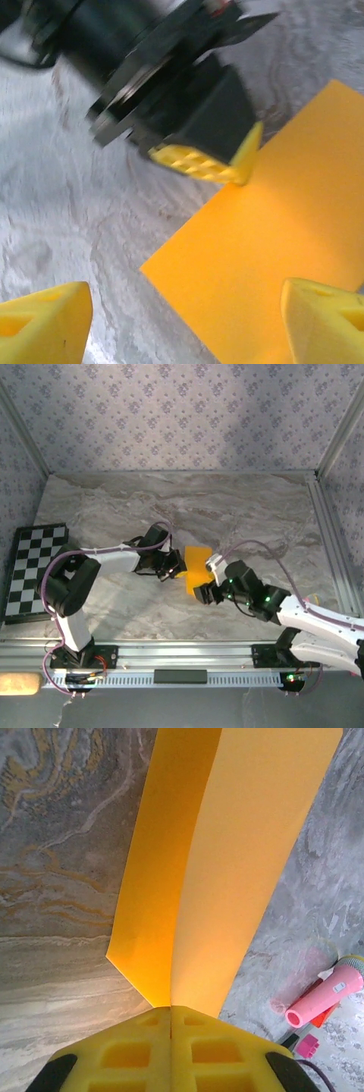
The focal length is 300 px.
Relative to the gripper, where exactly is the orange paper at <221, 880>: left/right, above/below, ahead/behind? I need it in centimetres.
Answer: right by 2 cm, up by 4 cm, forward by 3 cm
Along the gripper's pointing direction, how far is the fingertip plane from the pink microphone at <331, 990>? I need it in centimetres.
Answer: 22 cm
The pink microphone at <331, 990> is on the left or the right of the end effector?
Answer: right
